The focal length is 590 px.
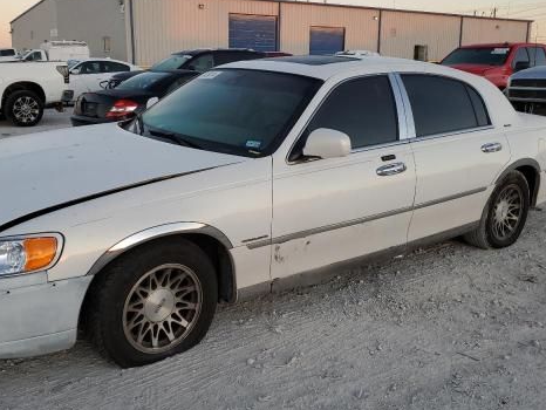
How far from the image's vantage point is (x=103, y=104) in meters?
8.41

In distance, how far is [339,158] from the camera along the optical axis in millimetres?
3690

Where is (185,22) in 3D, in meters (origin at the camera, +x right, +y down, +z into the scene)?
(-4.88, -10.17, 32.92)

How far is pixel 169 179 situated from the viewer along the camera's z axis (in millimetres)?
3094

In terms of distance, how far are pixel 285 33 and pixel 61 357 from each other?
3537 cm

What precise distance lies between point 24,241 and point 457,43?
1804 inches

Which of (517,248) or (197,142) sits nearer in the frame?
(197,142)

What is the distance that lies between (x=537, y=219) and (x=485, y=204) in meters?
1.73

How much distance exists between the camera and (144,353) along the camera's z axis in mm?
3121

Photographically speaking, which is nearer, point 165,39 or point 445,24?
point 165,39

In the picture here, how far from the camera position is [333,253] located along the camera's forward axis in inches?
148

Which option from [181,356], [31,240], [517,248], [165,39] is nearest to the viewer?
[31,240]

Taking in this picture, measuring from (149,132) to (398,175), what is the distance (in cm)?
169

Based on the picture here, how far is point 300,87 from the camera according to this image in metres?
3.82

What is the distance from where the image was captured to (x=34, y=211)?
2.73 metres

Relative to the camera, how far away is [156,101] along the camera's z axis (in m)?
4.76

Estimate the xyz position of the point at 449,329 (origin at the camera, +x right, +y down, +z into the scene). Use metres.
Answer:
(1.09, 0.78, 3.76)

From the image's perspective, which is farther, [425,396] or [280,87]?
[280,87]

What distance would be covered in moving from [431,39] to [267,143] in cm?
4273

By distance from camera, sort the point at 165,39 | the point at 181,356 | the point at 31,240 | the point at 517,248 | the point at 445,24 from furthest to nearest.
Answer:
1. the point at 445,24
2. the point at 165,39
3. the point at 517,248
4. the point at 181,356
5. the point at 31,240

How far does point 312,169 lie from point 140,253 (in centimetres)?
117

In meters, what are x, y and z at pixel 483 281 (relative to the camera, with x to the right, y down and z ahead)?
(1.57, 0.58, 4.55)

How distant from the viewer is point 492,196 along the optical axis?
4888 millimetres
